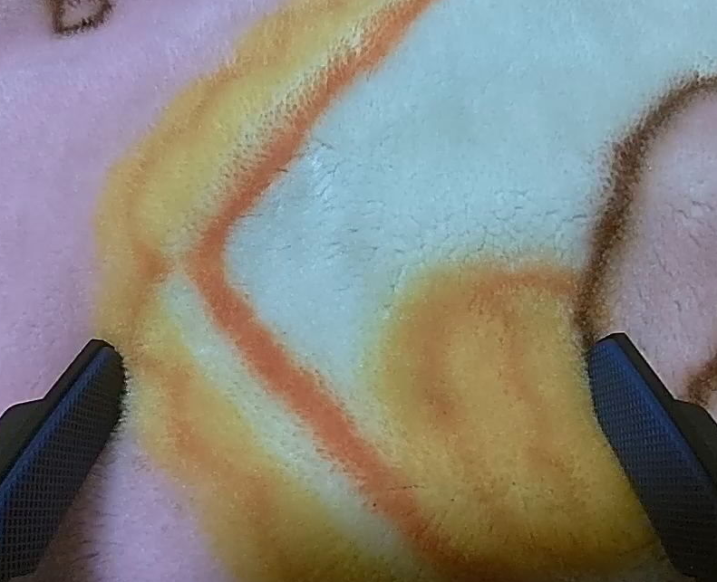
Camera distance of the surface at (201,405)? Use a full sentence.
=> The distance from the camera to the surface at (201,405) is 10.5 centimetres.
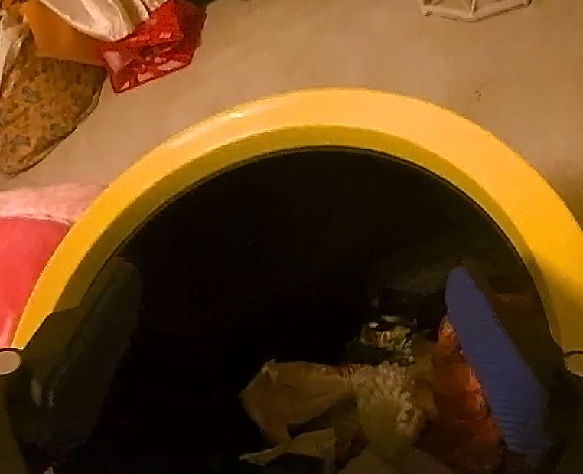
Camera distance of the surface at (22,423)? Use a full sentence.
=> The distance from the camera to the surface at (22,423) is 6.3 centimetres.
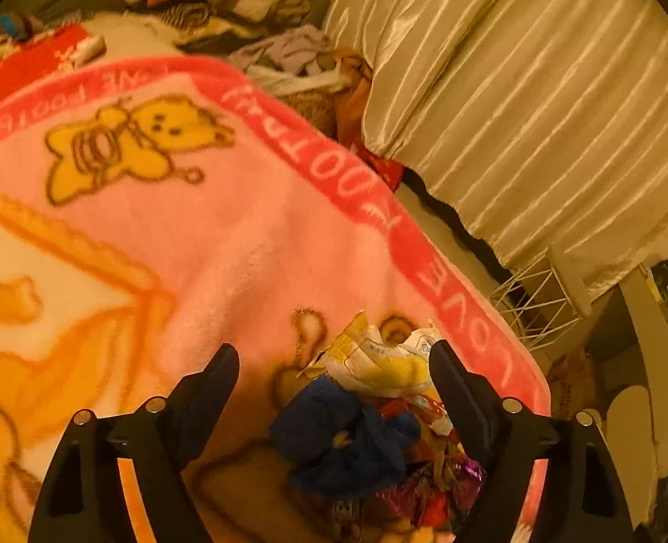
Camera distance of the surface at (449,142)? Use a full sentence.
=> The distance from the camera to the surface at (449,142) is 112.5 centimetres.
